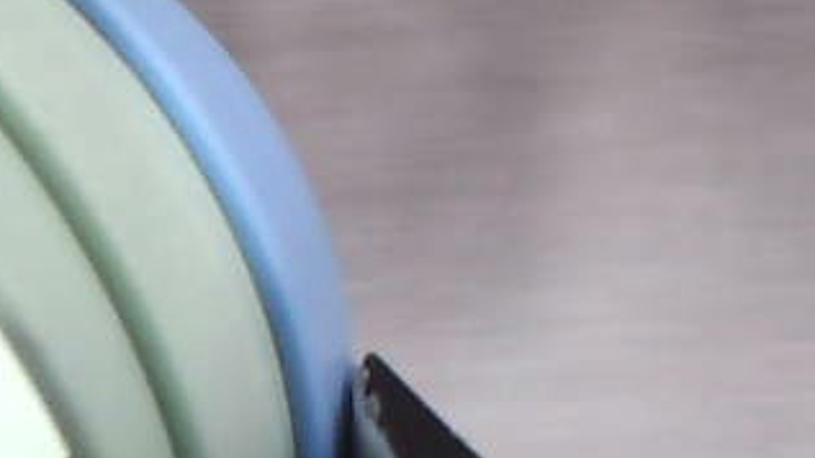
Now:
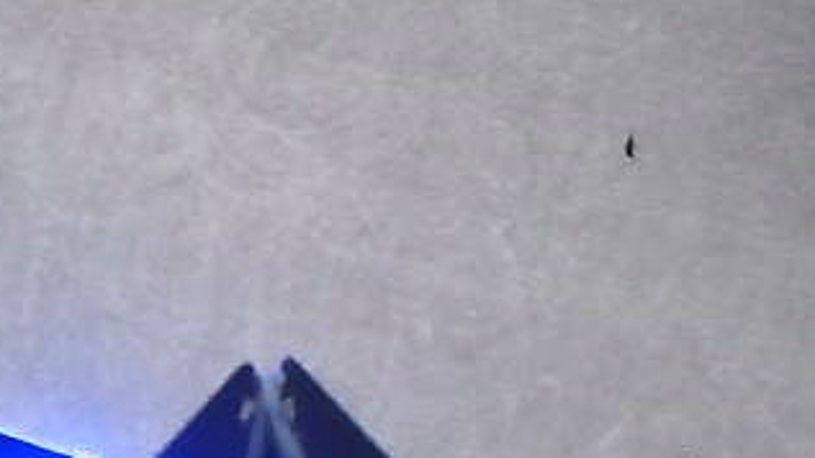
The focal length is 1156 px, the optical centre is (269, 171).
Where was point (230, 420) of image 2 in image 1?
on the gripper
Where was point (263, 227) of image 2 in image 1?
out of view
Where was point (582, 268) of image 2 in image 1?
out of view
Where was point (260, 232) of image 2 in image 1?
out of view
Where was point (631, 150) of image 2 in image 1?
out of view
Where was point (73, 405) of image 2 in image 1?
out of view
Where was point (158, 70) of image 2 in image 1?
out of view
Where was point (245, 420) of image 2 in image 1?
on the gripper
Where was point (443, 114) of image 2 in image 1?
out of view
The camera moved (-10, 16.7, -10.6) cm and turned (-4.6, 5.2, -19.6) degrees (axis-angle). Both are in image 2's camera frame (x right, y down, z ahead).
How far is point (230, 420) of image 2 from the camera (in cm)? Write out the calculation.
Same point in image 1: it moves with the camera, so can't triangulate
Depth ≈ 11.3 cm
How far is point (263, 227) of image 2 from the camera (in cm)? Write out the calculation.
Same point in image 1: out of view, so can't triangulate
Depth ≈ 35.0 cm
